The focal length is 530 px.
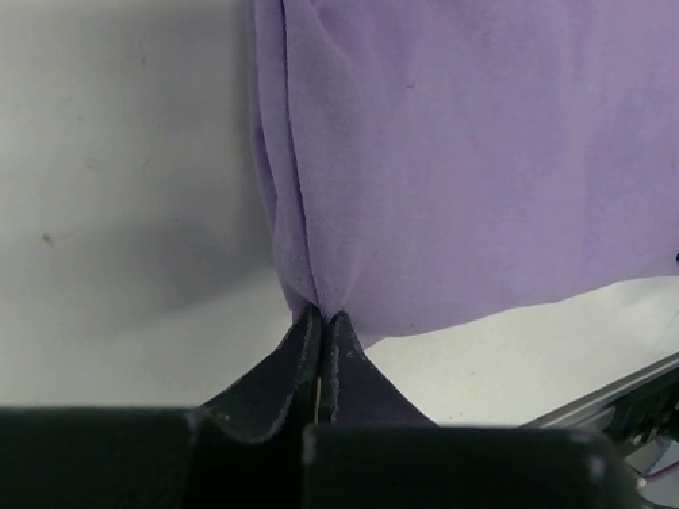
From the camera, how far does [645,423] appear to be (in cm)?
44.4

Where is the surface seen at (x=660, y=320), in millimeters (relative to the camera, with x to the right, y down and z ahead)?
(253, 52, 407)

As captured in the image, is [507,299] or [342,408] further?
[507,299]

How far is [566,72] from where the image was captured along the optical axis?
20.7 centimetres

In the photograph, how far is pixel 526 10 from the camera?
0.189 metres

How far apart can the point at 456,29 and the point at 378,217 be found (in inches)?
2.74

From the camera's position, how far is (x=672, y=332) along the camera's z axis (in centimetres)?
43.2

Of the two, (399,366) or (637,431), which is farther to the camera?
(637,431)

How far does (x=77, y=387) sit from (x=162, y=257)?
0.050 metres

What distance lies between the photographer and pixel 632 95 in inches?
9.07

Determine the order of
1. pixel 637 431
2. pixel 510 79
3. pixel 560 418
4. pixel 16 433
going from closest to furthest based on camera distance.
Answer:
pixel 16 433 < pixel 510 79 < pixel 560 418 < pixel 637 431

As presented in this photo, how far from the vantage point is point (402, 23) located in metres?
0.166

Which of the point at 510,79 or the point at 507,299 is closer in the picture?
the point at 510,79

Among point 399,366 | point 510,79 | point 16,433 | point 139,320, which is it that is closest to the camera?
point 16,433

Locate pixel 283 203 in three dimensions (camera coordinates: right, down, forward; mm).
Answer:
(-17, -15, 158)

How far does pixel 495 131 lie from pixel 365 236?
0.230 ft

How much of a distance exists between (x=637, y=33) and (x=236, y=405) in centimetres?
23.5

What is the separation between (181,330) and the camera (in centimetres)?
18.2

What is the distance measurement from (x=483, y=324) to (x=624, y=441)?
0.254m

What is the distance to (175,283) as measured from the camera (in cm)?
17.3

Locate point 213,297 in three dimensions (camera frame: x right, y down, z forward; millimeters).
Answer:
(-43, 15, 183)

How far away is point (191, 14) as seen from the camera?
0.474ft

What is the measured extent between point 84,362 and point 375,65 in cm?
13.0
